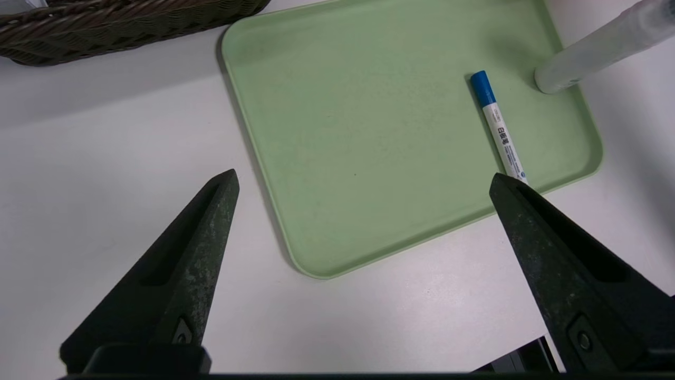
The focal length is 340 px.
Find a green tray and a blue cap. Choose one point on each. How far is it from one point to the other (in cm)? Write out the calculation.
Green tray: at (350, 69), depth: about 36.0 cm
Blue cap: at (479, 78), depth: about 37.0 cm
Gap across the image: about 14.1 cm
Depth gap = 37.0 - 36.0 = 1.0 cm
Total distance = sqrt(gap across the image^2 + depth gap^2) = sqrt(14.1^2 + 1.0^2) = 14.1 cm
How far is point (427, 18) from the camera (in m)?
0.38
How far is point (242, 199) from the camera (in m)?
0.33
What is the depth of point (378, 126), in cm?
35.7
